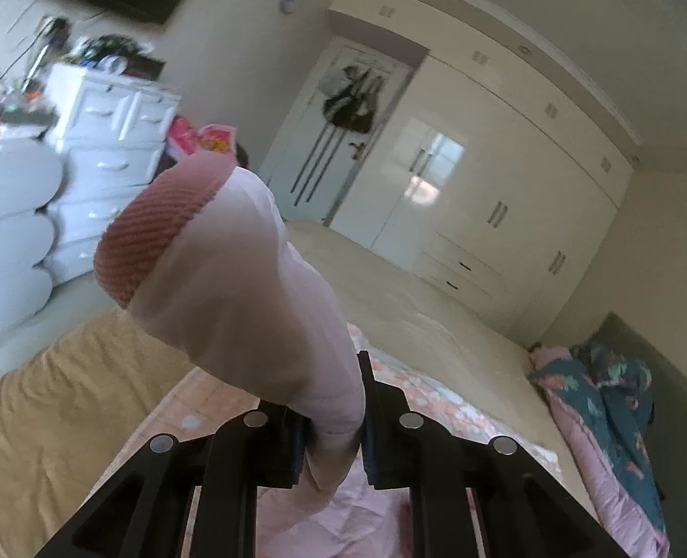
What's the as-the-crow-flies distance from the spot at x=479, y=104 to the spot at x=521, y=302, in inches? Roughly 71.8 in in a straight line.
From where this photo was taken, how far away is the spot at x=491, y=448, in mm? About 64 mm.
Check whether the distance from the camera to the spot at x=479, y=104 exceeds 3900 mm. no
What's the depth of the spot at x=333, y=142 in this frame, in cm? Somewhere near 287.9 cm.
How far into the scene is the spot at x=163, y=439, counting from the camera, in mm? Depth: 62 mm.
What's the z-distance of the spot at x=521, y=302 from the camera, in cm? That's 255.1 cm.
